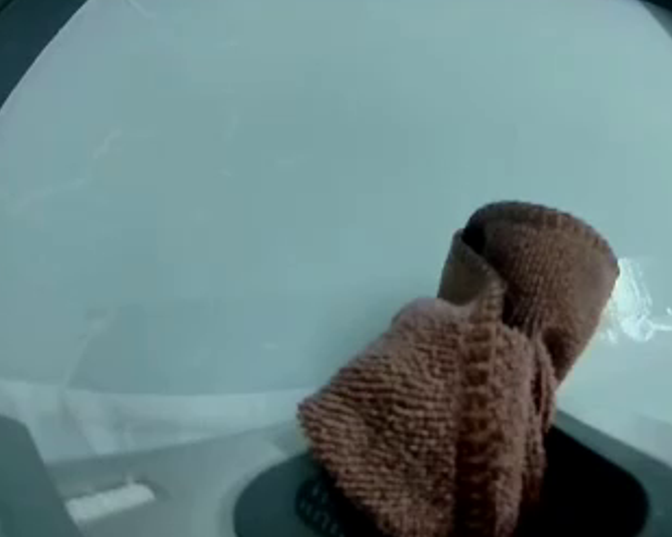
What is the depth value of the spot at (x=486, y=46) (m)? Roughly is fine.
0.18 meters
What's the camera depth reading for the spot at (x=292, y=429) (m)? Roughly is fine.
0.12 meters
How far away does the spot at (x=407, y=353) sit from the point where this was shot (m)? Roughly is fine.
0.07 meters
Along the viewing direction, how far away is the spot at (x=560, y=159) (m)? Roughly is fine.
0.14 meters
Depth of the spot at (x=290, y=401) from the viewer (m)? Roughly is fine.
0.12 meters
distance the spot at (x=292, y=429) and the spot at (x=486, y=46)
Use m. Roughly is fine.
0.24 meters
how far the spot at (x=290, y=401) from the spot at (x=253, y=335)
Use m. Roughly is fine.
0.03 meters
